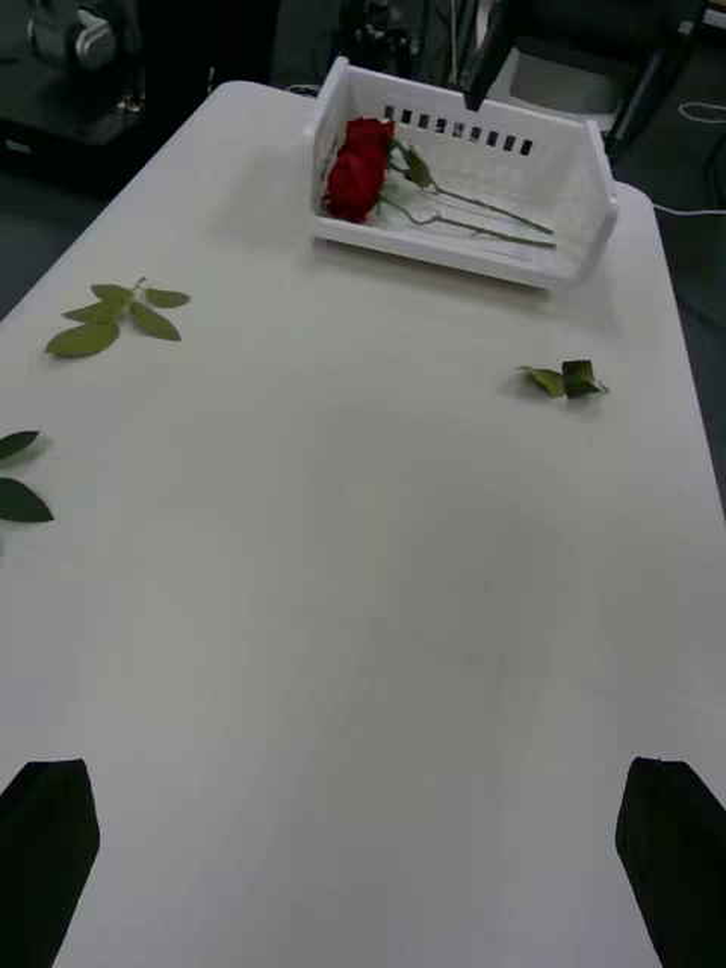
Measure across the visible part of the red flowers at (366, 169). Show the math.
Physical size ≈ 6.7 cm
Opposite edges: (334, 161), (385, 175)
Apparent size = √((385 − 334)² + (175 − 161)²) = 53 px
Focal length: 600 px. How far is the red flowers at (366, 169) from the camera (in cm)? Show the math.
Depth = focal length × physical size ÷ apparent size = 600 × 6.7 ÷ 53 = 75.8 cm
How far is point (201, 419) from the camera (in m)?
0.536
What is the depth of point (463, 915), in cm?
34.9
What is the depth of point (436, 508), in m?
0.520
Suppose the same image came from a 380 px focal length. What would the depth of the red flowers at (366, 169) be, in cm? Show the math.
Depth = focal length × physical size ÷ apparent size = 380 × 6.7 ÷ 53 = 48.0 cm
